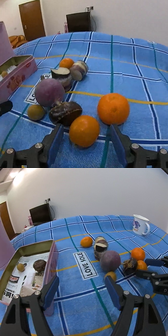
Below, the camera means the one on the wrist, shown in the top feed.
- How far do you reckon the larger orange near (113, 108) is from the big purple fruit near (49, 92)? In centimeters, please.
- 9.2 cm
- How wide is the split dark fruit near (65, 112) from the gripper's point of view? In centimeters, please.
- 3.9 cm
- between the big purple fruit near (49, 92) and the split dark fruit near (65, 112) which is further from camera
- The big purple fruit
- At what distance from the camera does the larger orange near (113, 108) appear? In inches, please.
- 5.0 in
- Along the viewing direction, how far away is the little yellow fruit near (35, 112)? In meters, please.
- 0.147 m
